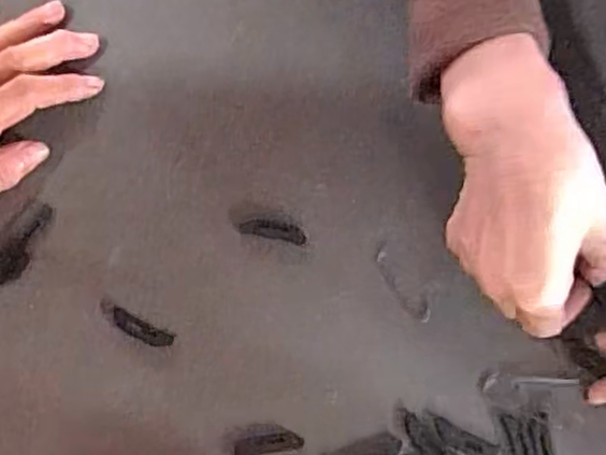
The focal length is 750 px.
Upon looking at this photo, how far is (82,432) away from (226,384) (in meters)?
0.08

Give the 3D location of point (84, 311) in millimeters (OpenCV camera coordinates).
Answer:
(-113, 43, 382)

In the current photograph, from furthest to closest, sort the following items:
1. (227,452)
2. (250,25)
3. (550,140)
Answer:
1. (250,25)
2. (227,452)
3. (550,140)

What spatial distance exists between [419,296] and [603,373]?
100mm

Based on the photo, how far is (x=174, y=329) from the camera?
387 mm

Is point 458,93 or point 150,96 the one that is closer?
point 458,93

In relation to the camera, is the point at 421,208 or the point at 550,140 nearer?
the point at 550,140

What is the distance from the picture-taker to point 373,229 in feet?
1.31

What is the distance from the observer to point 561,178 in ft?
1.04

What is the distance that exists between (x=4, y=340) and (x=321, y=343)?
0.537 feet

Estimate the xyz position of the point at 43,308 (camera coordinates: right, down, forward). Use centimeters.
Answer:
(-13.4, 4.2, 38.1)

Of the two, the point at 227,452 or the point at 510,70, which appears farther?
the point at 227,452

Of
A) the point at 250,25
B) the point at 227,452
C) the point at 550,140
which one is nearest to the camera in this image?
the point at 550,140

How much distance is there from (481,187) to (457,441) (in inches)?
5.24

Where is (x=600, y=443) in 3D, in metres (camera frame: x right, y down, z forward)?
(0.151, 0.110, 0.386)

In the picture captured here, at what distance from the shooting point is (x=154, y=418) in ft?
1.25

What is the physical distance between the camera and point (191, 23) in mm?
424

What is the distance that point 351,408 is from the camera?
38.5cm

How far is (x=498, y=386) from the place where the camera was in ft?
1.27

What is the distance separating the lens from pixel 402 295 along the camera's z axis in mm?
395

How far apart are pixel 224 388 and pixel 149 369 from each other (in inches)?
1.56

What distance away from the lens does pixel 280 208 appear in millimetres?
405
